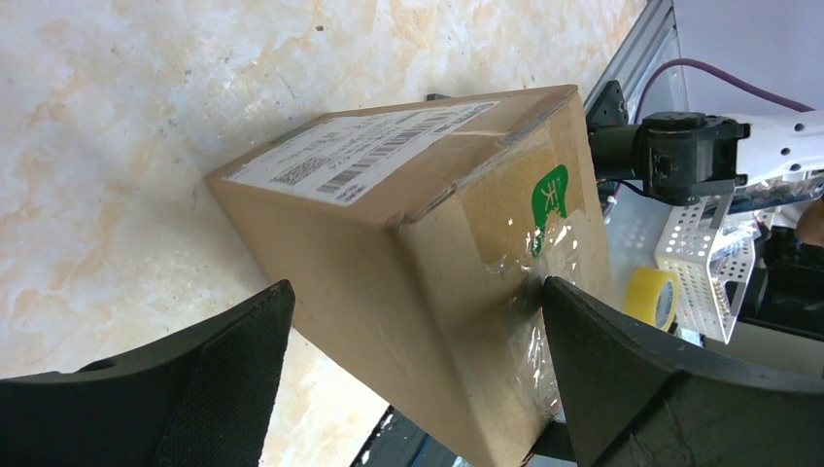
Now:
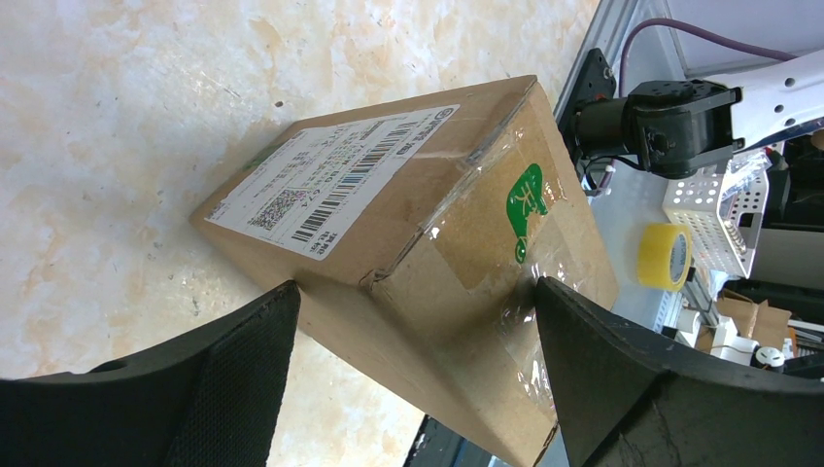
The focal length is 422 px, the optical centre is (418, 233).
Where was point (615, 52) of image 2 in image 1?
[632, 88]
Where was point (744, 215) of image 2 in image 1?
[729, 283]
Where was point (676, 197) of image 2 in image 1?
[669, 247]
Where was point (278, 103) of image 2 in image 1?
[318, 27]
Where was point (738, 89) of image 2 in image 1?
[746, 126]
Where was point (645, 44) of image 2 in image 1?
[658, 94]
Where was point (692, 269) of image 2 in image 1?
[674, 323]
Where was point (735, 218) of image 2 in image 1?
[721, 280]
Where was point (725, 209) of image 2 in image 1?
[713, 269]
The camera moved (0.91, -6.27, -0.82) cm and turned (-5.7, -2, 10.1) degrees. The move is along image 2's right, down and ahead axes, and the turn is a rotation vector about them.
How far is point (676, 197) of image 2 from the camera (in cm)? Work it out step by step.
Match in image 1: (669, 247)
Lens distortion: small
Without the rotation = (669, 247) rotated by (5.7, 2, -10.1) degrees = (686, 158)
Shift in y = 158 - 197 = -39 px
Pixels from centre = 158 - 233 = -75 px
Depth = (focal length · move down - pixels from centre · move ahead) / shift = (422 · (-6.27) - (-75) · (-0.82)) / (-39) = (-2645.94 - 61.5) / (-39) = -2707.44 / (-39) = 69.4 cm
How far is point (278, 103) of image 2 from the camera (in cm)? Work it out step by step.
Match in image 1: (318, 27)
Lens distortion: small
Without the rotation = (318, 27) rotated by (5.7, 2, -10.1) degrees = (289, -4)
Shift in y = -4 - 103 = -107 px
Pixels from centre = -4 - 233 = -237 px
Depth = (focal length · move down - pixels from centre · move ahead) / shift = (422 · (-6.27) - (-237) · (-0.82)) / (-107) = (-2645.94 - 194.34) / (-107) = -2840.28 / (-107) = 26.5 cm
